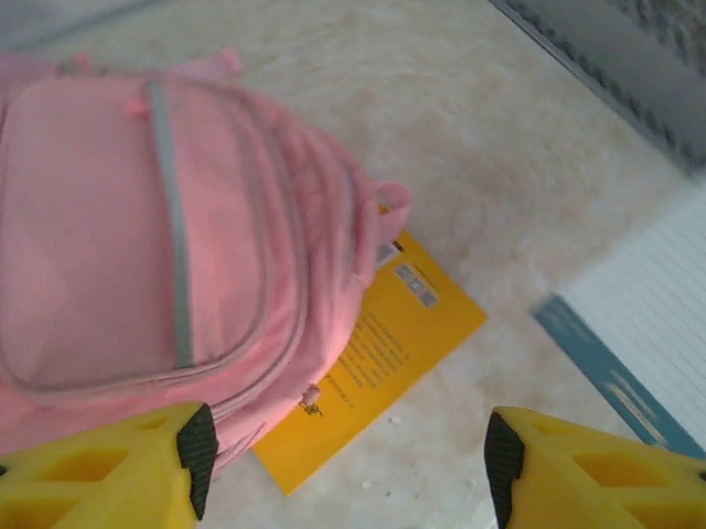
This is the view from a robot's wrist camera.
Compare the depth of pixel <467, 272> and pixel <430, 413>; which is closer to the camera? Pixel <430, 413>.
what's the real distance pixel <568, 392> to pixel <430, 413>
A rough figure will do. 13 cm.
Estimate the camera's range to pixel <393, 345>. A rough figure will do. 34 cm.
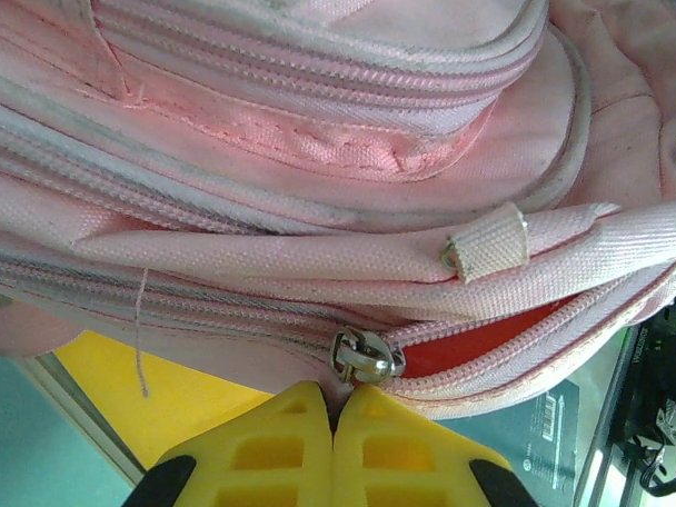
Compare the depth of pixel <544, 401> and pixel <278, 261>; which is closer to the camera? Pixel <278, 261>.
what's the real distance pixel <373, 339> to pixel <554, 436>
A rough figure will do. 28 cm.
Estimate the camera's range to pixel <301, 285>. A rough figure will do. 8 cm.
